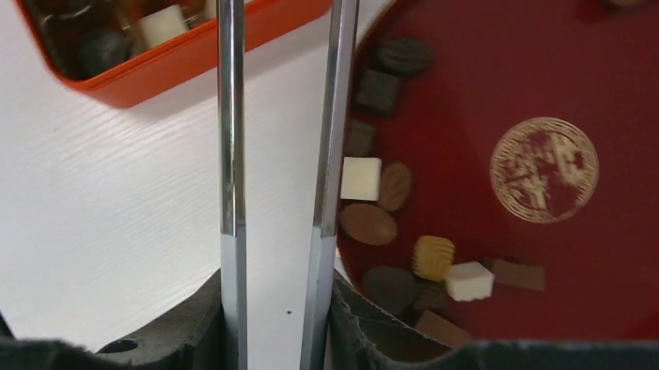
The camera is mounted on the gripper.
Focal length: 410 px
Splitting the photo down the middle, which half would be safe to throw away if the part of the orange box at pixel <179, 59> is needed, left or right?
right
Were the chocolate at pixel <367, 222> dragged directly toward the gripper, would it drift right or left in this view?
left
